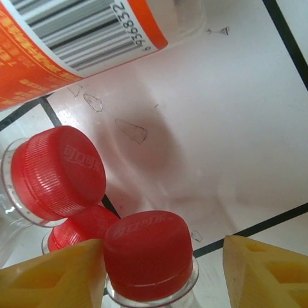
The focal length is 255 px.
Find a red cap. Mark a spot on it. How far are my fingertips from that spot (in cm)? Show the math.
Where the fingertips would meet: at (163, 250), depth ≈ 9.3 cm
Red cap: at (145, 244), depth ≈ 7.8 cm
Ahead = object depth − fingertip depth = 7.8 − 9.3 = -1.5 cm
Right of the fingertips ≈ -0.6 cm
Down from the fingertips ≈ -0.7 cm
Distance = √(ahead² + right² + down²) = √((-1.5)² + (-0.6)² + (-0.7)²) = 1.8 cm
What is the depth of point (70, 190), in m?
0.076
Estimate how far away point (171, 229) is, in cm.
8.3
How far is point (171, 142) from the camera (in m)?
0.111
